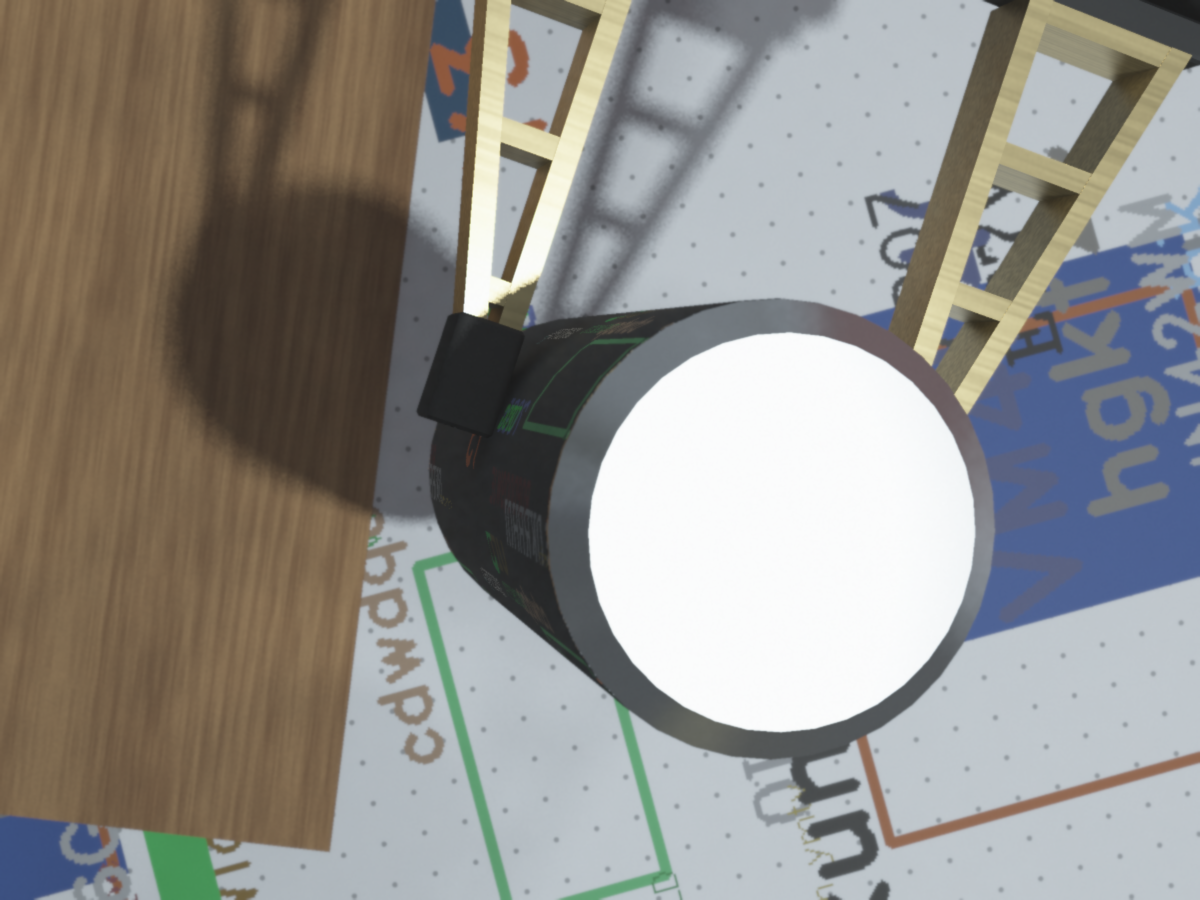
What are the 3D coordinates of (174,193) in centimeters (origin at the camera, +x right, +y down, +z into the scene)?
(-10.1, -6.1, 50.0)

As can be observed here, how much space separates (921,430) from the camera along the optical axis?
0.24m

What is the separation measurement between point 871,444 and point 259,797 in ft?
0.95

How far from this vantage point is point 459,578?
49.7 centimetres

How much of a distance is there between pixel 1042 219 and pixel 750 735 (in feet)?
0.37

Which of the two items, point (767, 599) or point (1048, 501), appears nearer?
point (767, 599)

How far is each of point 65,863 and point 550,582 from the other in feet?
0.96

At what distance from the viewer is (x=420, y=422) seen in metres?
0.50

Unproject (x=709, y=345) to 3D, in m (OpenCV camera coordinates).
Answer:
(0.012, -0.012, 0.235)

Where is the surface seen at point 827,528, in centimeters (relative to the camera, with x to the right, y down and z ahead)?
(2.6, 0.9, 23.8)

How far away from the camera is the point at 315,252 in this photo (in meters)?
0.50

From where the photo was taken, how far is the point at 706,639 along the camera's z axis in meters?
0.24

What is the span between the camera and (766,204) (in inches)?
19.86

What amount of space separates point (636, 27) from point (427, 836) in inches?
7.84

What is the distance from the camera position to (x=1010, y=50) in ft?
0.99

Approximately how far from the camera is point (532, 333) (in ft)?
1.11

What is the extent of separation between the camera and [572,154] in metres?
0.29

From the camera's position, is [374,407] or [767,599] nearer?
[767,599]

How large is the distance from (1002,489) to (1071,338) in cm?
4.0

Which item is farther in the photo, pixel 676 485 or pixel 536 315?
pixel 536 315

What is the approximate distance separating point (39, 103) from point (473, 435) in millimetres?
237
